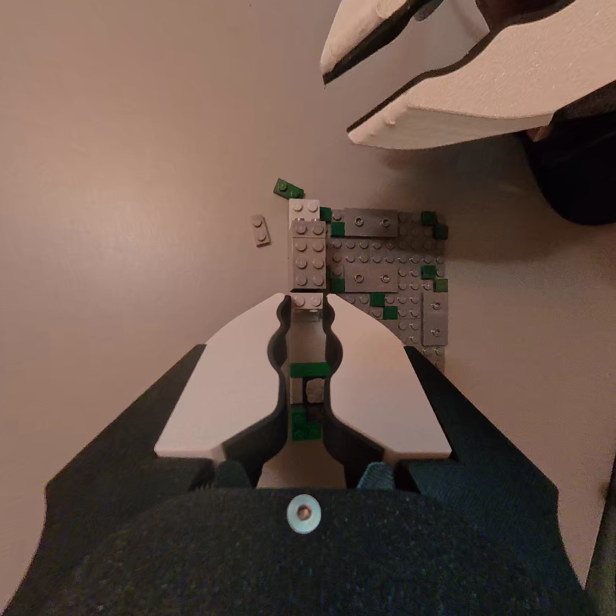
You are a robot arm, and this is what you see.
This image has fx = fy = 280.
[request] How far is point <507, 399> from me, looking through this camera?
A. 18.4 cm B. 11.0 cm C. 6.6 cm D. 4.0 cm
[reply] A.
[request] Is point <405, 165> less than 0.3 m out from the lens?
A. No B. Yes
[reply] B.
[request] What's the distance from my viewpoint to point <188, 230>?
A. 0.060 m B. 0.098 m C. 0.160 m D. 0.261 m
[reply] C.
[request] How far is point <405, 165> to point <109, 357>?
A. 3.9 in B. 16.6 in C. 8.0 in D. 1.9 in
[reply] C.
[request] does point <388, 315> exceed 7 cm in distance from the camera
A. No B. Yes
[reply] B.
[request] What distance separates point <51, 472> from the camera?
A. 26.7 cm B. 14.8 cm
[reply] B.
